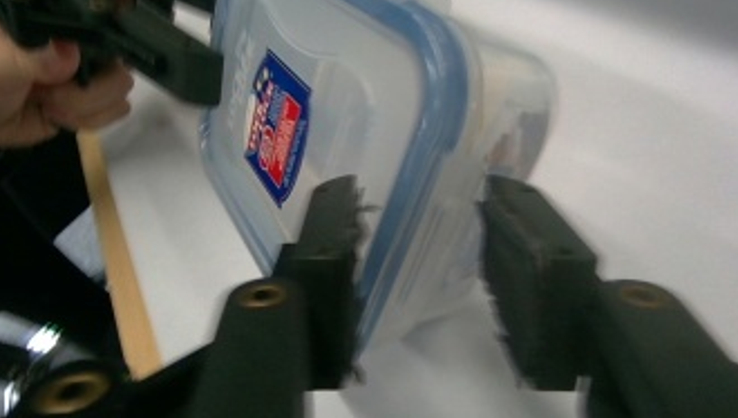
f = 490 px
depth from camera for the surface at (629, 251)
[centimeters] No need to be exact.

Roughly 14 centimeters from the viewpoint.

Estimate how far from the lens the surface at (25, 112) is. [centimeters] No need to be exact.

Approximately 26 centimeters.

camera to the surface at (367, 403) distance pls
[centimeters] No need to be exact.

About 16 centimeters.

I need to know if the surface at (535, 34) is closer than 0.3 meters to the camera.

Yep.

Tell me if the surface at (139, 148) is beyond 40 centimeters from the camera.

Nope.

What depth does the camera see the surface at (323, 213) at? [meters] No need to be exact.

Around 0.09 meters.

